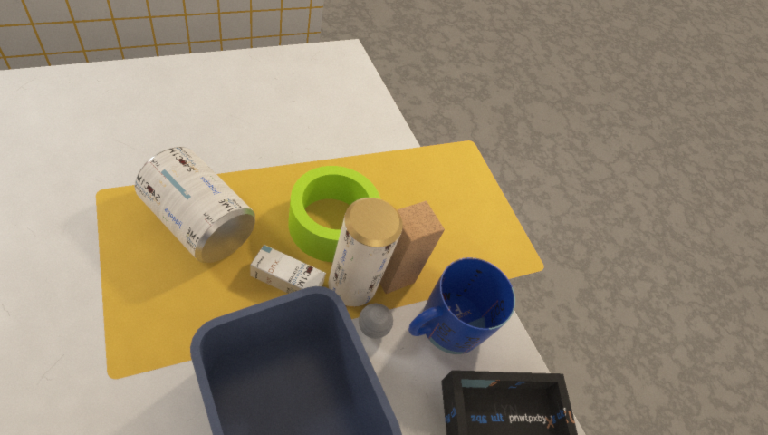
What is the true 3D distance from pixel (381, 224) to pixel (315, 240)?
12 centimeters
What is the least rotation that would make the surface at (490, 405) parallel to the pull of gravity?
90 degrees
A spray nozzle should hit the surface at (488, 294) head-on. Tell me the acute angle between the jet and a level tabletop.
3 degrees
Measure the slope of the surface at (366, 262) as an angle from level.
90 degrees
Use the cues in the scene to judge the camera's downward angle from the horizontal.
53 degrees
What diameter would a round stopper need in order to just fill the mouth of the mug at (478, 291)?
7 centimeters
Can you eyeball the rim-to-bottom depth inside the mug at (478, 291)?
7 centimeters
